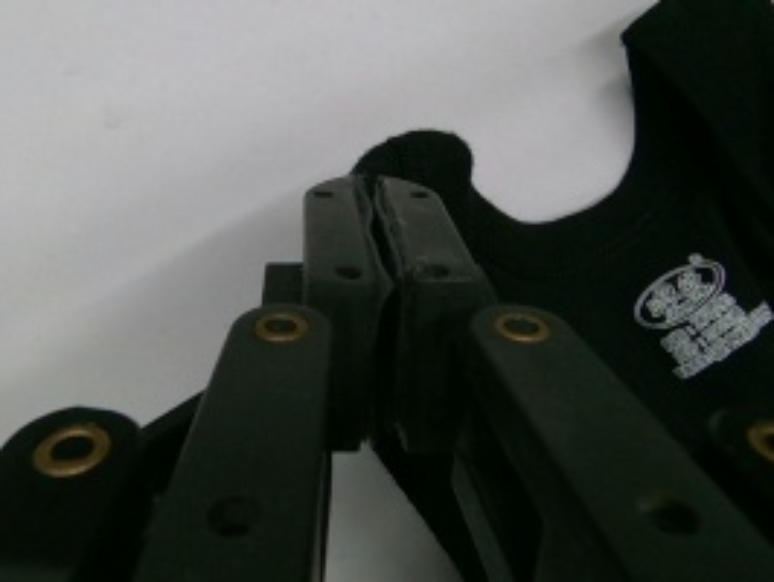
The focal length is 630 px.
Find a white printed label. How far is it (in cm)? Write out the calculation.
Location: (702, 292)
Edges: (672, 271), (731, 353)
Apparent span = sqrt((731 - 672)^2 + (353 - 271)^2) = 101 px
Physical span: about 2.4 cm
Distance = focal length * physical span / apparent span = 630 * 2.4 / 101 = 15.0 cm
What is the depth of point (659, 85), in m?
0.19
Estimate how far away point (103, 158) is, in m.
0.17
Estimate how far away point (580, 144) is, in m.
0.19
